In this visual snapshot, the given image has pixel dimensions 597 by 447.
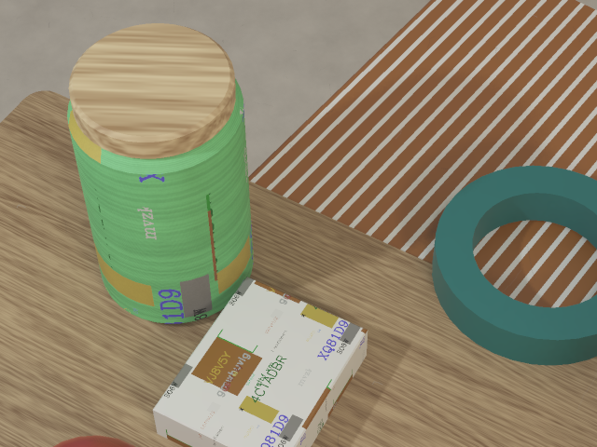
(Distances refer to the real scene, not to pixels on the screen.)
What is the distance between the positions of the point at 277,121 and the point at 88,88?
1.378 metres

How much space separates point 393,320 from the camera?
70.0 cm

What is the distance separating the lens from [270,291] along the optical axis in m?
0.681

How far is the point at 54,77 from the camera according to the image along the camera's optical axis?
6.689 ft

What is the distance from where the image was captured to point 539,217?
29.05 inches

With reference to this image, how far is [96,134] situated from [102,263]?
0.110m

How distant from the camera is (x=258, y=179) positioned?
765 mm

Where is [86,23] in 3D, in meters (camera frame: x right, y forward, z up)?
(-0.339, 2.112, 0.320)

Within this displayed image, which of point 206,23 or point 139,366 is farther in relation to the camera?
point 206,23

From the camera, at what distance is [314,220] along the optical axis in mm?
742

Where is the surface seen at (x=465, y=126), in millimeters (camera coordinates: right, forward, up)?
(100, 789, 58)

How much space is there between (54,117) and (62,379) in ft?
0.606

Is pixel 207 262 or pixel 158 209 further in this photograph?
pixel 207 262

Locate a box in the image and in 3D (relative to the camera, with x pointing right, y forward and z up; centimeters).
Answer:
[262,374], at (-1.8, 65.0, -7.5)

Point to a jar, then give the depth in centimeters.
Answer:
(163,169), 59.8 centimeters

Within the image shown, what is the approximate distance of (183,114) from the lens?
593mm

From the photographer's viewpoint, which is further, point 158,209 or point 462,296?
point 462,296

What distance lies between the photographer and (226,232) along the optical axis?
65.4cm

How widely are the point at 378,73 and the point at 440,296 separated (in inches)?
6.98
